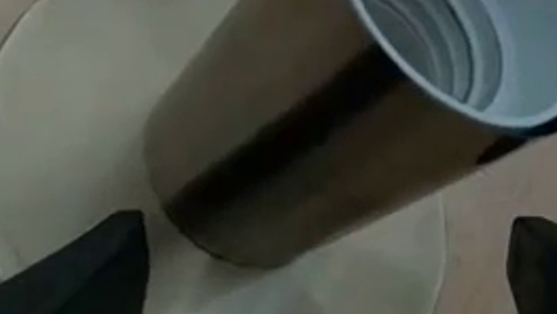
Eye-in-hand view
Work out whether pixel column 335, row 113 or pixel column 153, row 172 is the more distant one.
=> Pixel column 153, row 172
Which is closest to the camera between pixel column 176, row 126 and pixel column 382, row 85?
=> Pixel column 382, row 85
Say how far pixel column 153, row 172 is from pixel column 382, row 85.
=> About 5.8 cm
